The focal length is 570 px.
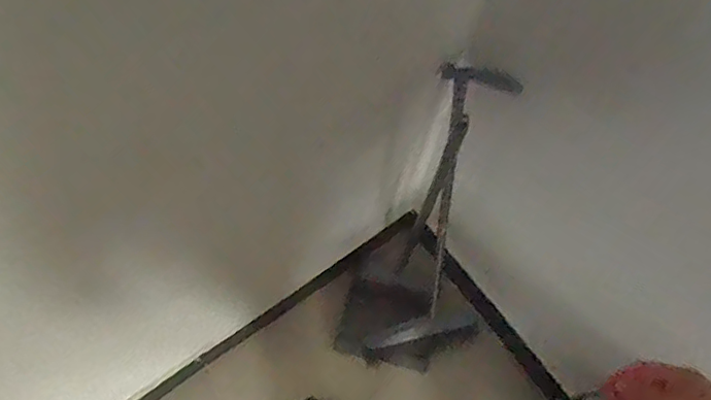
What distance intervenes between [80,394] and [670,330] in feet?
3.412

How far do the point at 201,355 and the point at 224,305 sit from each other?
4.50 inches

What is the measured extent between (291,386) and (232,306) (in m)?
0.218

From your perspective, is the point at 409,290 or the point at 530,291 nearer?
the point at 530,291

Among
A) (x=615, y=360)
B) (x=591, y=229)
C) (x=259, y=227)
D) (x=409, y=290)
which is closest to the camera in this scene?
(x=591, y=229)

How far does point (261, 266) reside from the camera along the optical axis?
3.892 ft

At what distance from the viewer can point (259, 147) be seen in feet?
3.459

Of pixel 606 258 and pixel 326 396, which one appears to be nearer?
pixel 606 258

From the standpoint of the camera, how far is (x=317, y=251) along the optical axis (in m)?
1.198

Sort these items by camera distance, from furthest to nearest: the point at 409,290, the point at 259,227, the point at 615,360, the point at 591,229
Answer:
the point at 409,290
the point at 259,227
the point at 615,360
the point at 591,229

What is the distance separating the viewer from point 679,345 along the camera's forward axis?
866mm

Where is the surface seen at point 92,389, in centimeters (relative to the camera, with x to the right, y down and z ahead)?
(-50.9, 36.5, 111.1)

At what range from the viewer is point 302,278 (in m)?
1.219

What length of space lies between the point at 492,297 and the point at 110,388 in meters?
0.796

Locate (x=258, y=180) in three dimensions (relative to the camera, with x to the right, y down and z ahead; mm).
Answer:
(-186, -36, 1097)

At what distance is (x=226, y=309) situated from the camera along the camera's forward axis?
1.189 metres

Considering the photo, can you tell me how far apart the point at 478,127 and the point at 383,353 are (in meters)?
0.595

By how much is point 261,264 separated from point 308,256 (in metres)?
0.099

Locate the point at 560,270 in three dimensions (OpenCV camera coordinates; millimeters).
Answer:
(342, 118, 961)

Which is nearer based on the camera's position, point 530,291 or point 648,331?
point 648,331

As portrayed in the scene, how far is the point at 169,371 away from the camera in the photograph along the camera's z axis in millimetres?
1174

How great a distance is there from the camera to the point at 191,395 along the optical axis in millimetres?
1199

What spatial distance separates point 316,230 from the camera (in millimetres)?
1172
